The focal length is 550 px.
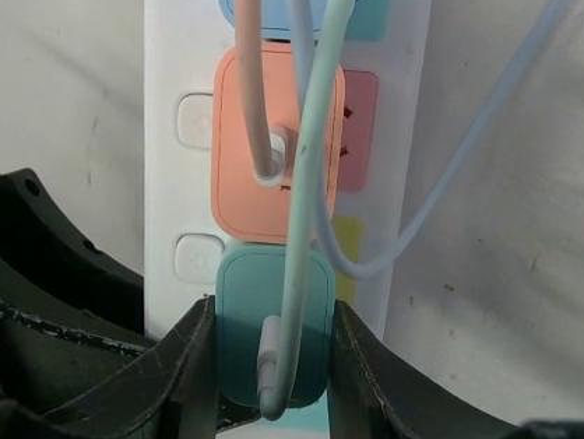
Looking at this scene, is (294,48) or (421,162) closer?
(294,48)

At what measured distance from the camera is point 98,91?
31.0 centimetres

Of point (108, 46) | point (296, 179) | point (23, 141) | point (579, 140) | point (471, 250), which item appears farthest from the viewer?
point (23, 141)

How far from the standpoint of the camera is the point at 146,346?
16.6 cm

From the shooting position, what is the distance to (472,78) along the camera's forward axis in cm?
17.5

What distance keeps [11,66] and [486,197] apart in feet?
1.111

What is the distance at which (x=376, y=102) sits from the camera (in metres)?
0.151

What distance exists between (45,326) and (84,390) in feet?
0.079

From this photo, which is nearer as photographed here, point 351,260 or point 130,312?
point 351,260

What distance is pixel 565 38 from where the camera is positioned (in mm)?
157

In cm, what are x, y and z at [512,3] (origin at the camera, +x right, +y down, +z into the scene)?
(6.4, -6.3, 16.5)

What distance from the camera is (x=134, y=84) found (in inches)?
11.29

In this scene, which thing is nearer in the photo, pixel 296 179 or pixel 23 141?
pixel 296 179

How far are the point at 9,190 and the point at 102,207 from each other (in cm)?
12.2

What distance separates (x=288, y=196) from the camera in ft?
0.443

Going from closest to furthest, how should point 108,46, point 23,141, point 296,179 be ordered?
point 296,179
point 108,46
point 23,141

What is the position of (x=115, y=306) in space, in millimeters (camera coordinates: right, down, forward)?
(-65, 32, 200)

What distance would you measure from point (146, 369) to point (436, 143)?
0.127 metres

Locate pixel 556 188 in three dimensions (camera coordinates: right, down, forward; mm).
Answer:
(78, -9, 163)

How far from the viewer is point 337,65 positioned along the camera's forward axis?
0.121 m

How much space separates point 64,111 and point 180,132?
8.39 inches

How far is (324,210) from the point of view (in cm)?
12.9

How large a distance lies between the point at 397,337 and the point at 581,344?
0.063 meters
